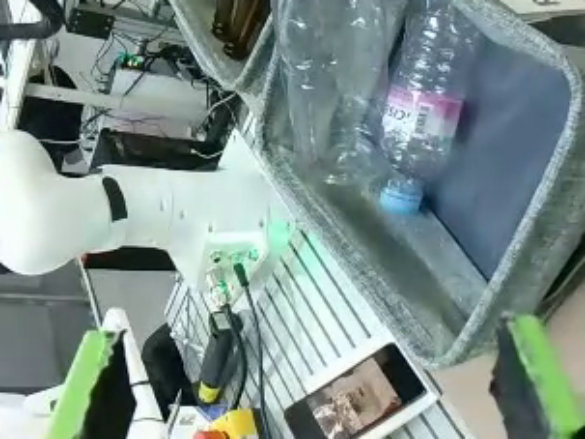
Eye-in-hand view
the point at x=89, y=64 camera depth: 2.45 m
true distance the point at x=55, y=68 to the point at x=89, y=64: 0.13 m
the point at x=419, y=165 depth value: 0.51 m
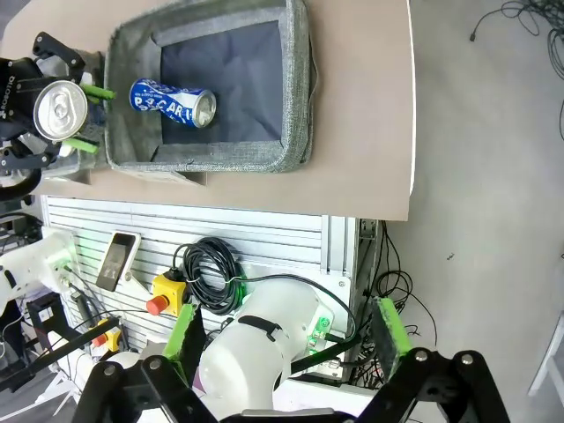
the point at x=437, y=245 camera depth: 1.14 m
true distance the point at x=301, y=152 to the point at x=261, y=345: 0.26 m
the point at x=428, y=285 depth value: 1.18 m
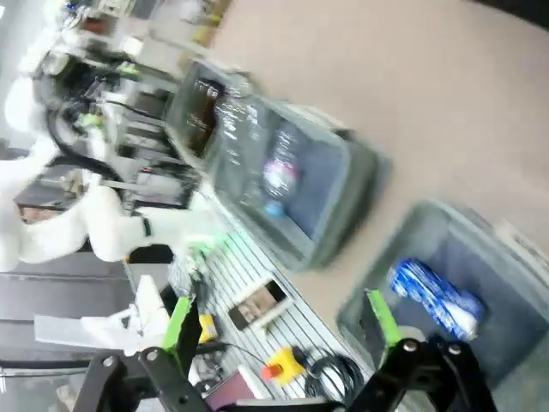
the point at x=136, y=324 camera depth: 1.12 m
true distance the point at x=436, y=108 to the point at x=107, y=271: 3.78 m
the point at x=163, y=142 depth value: 2.45 m
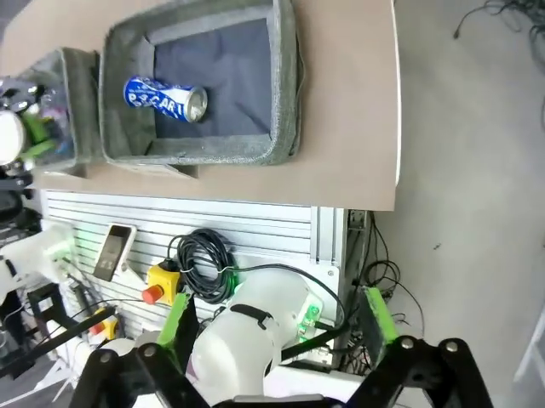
the point at x=133, y=262 camera depth: 0.75 m
true distance the point at x=133, y=262 to the point at x=330, y=173: 0.61 m
the point at x=204, y=118 depth value: 0.42 m
